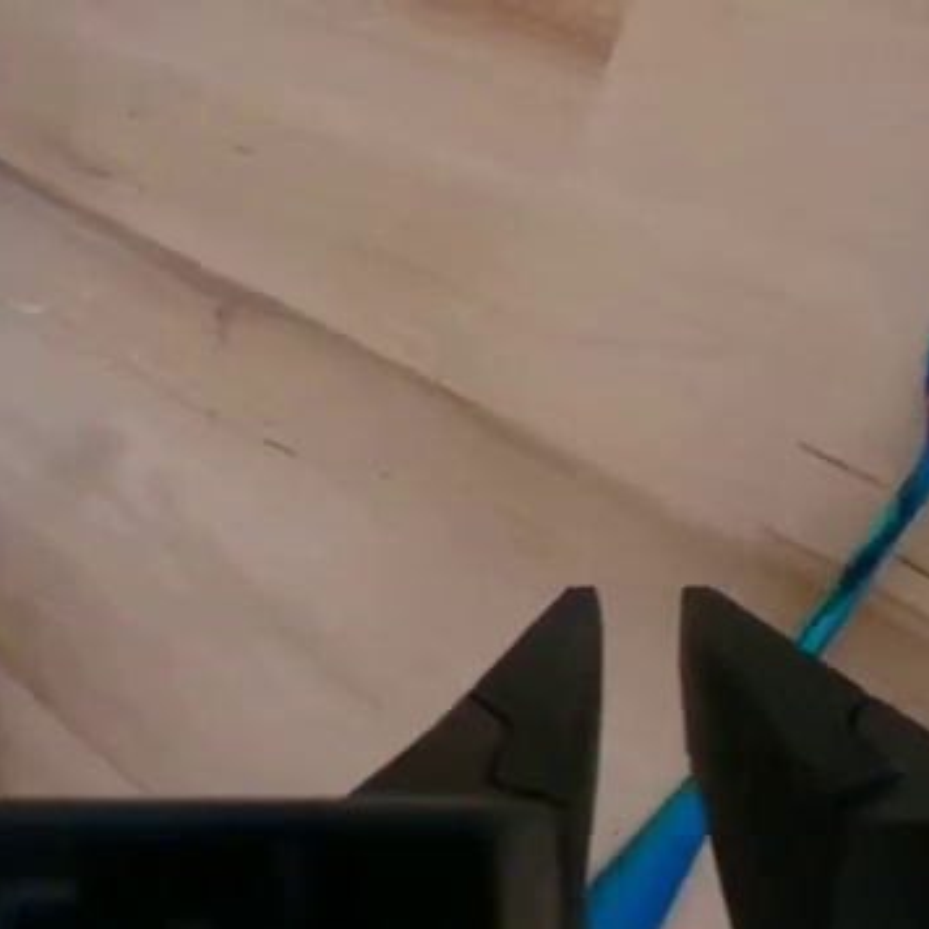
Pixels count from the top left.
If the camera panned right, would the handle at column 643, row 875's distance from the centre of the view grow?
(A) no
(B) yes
(A) no
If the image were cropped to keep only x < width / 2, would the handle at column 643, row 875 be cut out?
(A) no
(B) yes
(B) yes
